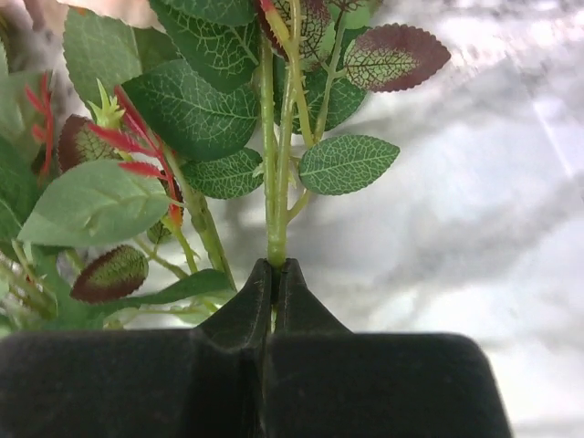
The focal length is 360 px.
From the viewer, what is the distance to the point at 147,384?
0.102ft

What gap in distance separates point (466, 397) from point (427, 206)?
4.37 inches

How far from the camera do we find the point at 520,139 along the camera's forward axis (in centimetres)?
11.7

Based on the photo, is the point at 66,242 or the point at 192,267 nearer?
the point at 66,242

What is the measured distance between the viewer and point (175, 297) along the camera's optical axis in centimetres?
13.8

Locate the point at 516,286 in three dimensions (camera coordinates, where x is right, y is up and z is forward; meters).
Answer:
(0.085, -0.025, 0.136)

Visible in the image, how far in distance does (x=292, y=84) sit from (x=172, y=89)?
0.123 ft

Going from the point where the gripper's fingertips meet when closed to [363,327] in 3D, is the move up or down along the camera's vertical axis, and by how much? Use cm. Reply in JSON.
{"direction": "down", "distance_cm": 2.8}

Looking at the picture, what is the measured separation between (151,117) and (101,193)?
29 millimetres

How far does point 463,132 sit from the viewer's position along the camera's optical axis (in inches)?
4.76

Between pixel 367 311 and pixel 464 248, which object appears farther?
pixel 367 311

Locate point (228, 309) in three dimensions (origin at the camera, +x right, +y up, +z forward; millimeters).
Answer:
(-17, -23, 93)

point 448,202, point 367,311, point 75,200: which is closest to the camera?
point 75,200

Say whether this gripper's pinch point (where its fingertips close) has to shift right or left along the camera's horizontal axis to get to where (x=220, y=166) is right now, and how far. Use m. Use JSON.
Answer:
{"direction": "left", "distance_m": 0.021}

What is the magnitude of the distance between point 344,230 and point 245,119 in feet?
0.192

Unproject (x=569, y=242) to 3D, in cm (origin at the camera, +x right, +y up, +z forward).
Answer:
(9.7, -0.8, 12.5)

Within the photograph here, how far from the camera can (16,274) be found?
0.458 ft

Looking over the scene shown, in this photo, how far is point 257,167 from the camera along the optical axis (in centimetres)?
13.0

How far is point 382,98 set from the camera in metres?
0.123

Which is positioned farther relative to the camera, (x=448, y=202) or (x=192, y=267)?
(x=192, y=267)

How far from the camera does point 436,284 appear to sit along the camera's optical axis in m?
0.144

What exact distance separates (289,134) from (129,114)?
0.179ft

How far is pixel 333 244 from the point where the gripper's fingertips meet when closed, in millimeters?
24

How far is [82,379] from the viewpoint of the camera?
3.1 centimetres

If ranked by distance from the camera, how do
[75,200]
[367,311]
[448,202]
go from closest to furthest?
1. [75,200]
2. [448,202]
3. [367,311]

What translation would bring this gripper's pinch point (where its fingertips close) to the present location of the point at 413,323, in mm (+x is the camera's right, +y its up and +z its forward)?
(57, -24, 5)

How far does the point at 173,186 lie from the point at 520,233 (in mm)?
125
